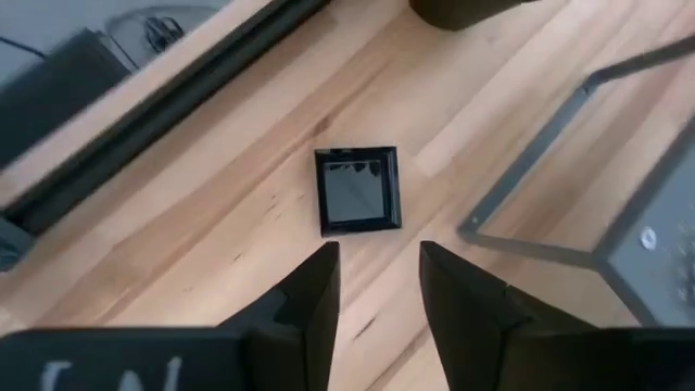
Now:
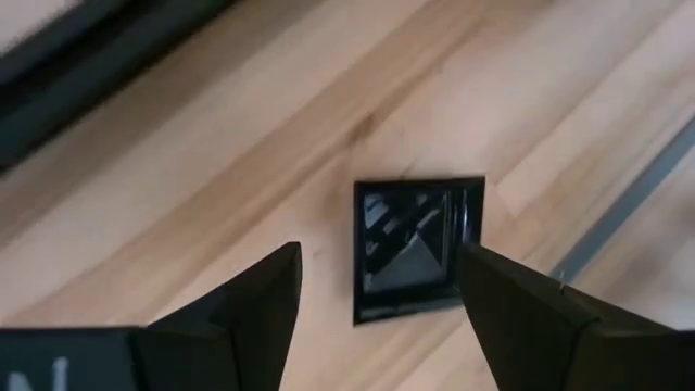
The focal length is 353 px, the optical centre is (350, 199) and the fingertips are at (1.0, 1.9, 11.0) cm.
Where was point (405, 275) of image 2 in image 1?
[356, 212]
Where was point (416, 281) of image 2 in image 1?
[363, 216]
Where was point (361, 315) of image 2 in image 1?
[327, 234]
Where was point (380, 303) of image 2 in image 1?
[340, 228]
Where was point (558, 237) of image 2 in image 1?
[465, 193]
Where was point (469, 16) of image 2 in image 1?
[383, 57]
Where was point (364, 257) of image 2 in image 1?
[327, 198]
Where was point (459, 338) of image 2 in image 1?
[403, 259]
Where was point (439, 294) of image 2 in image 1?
[380, 224]
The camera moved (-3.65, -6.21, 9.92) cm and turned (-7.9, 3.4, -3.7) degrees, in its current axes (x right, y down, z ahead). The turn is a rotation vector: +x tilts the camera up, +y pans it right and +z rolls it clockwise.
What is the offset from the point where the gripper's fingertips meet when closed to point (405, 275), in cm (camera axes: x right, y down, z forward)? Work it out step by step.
Match in image 1: (356, 212)
Lens distortion: small
With the camera's turn undone = (356, 212) rotated by (7.9, -3.4, 3.7) degrees = (336, 163)
Parallax in y = 163 − 275 = -112 px
Pixels from centre = 163 − 199 = -36 px
Depth = (focal length × move down − pixels from centre × move ahead) ÷ parallax = (353 × (-6.21) − (-36) × 9.92) ÷ (-112) = (-2192.13 − (-357.12)) ÷ (-112) = -1835.01 ÷ (-112) = 16.4 cm
Right of the camera = (x − centre x) × depth ÷ focal length = (405 − 350) × 16.4 ÷ 353 = 2.6 cm
Down from the camera = (y − centre y) × depth ÷ focal length = (275 − 199) × 16.4 ÷ 353 = 3.5 cm
Offset = (right, down, depth) − fingertips = (2.6, 3.5, 16.4) − (1.0, 1.9, 11.0) = (1.6, 1.6, 5.4) cm
If I closed now, would that point be between the fingertips? no
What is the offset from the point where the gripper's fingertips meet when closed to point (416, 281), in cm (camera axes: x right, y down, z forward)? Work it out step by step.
Match in image 1: (363, 216)
Lens distortion: small
With the camera's turn undone = (363, 216) rotated by (7.9, -3.4, 3.7) degrees = (342, 167)
Parallax in y = 167 − 281 = -114 px
Pixels from centre = 167 − 199 = -32 px
Depth = (focal length × move down − pixels from centre × move ahead) ÷ parallax = (353 × (-6.21) − (-32) × 9.92) ÷ (-114) = (-2192.13 − (-317.44)) ÷ (-114) = -1874.69 ÷ (-114) = 16.4 cm
Right of the camera = (x − centre x) × depth ÷ focal length = (416 − 350) × 16.4 ÷ 353 = 3.1 cm
Down from the camera = (y − centre y) × depth ÷ focal length = (281 − 199) × 16.4 ÷ 353 = 3.8 cm
Offset = (right, down, depth) − fingertips = (3.1, 3.8, 16.4) − (1.0, 1.9, 11.0) = (2.1, 1.9, 5.4) cm
If I closed now, would that point be between the fingertips? no
